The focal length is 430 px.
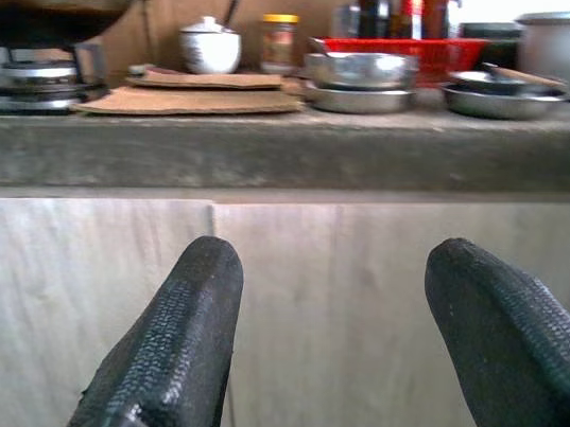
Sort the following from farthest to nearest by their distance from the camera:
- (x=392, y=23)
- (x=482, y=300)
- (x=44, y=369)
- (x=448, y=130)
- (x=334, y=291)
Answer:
(x=392, y=23)
(x=44, y=369)
(x=334, y=291)
(x=448, y=130)
(x=482, y=300)

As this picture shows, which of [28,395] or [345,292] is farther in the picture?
[28,395]

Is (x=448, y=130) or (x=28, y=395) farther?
(x=28, y=395)

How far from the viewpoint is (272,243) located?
527mm

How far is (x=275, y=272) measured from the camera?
54.5 centimetres

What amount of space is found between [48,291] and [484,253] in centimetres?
61.6

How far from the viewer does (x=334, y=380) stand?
2.019 feet

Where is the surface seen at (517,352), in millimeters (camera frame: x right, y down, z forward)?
(35, 21, 64)

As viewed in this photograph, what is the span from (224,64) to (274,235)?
0.490 m

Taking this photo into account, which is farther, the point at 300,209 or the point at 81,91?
the point at 81,91

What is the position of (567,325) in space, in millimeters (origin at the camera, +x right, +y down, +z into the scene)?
(42, 17, 62)

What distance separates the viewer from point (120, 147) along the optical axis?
0.489 metres

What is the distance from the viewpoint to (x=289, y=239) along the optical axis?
1.723ft

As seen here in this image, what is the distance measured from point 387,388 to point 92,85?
2.212 feet

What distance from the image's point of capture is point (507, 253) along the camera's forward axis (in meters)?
0.525

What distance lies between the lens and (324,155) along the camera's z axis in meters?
0.481

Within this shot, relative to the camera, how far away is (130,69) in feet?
3.175

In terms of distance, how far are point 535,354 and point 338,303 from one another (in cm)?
51.0

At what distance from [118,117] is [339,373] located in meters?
0.446

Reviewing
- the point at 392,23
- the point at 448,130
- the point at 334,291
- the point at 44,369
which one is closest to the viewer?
the point at 448,130

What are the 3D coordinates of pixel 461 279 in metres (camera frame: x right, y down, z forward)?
(0.035, 0.013, 0.085)

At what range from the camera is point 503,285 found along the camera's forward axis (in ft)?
0.241

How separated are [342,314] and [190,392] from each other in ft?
1.726
